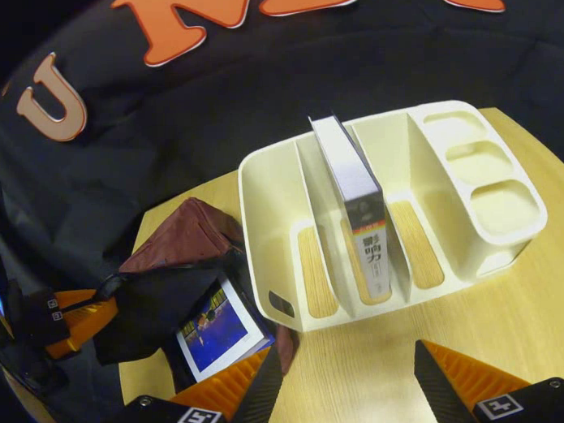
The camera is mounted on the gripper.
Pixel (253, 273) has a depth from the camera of 28.0 centimeters.
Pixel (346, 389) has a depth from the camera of 25.3 centimeters.
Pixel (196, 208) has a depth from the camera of 45.4 centimeters.
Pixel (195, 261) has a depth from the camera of 28.5 centimeters.
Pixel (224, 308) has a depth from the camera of 36.0 centimeters.
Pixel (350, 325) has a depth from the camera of 31.1 centimeters.
